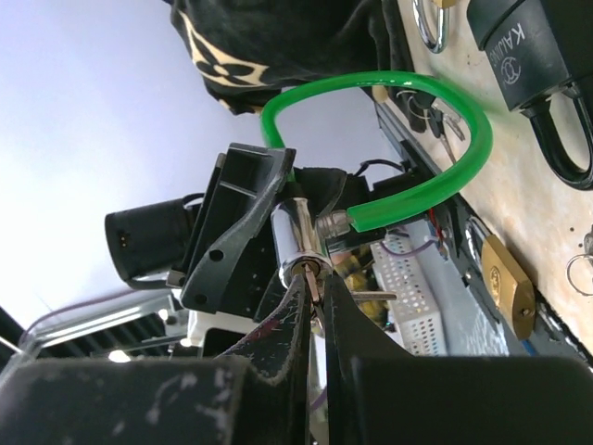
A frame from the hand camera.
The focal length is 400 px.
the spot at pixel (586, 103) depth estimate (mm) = 127
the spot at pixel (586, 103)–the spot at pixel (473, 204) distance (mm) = 220
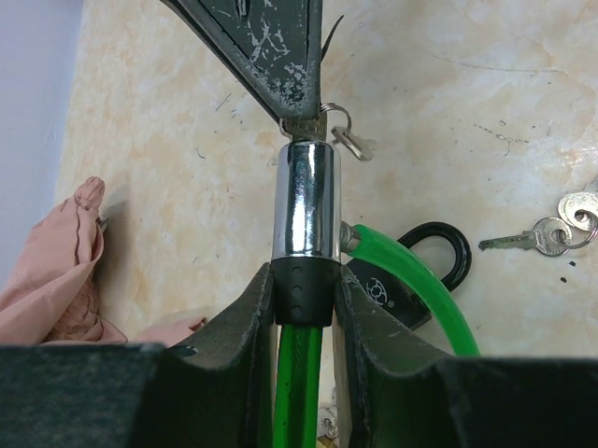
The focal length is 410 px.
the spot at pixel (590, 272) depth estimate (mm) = 187
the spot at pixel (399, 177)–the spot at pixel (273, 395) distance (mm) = 179
